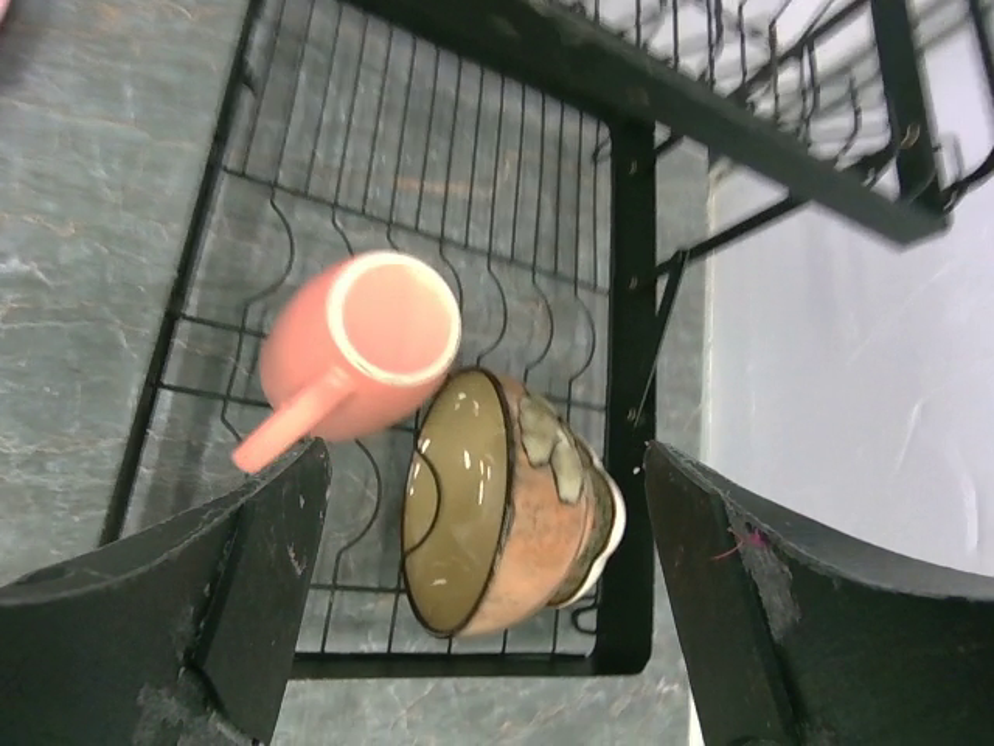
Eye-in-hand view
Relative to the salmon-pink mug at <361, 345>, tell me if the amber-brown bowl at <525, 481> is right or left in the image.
Right.
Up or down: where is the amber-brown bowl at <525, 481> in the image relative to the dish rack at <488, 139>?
Down.
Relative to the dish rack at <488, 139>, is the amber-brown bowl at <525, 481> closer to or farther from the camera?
Closer.
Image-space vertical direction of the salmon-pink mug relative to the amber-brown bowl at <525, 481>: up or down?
Up.
